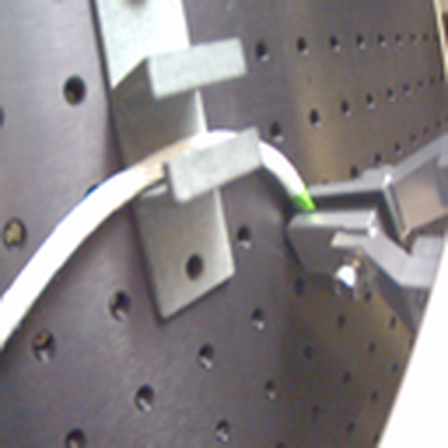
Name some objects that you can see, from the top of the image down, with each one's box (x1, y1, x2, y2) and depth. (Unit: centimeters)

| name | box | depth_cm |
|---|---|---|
| black perforated metal panel | [0, 0, 448, 448] | 14.1 |
| metal bracket | [94, 0, 245, 318] | 8.0 |
| metal bracket | [164, 130, 262, 203] | 8.6 |

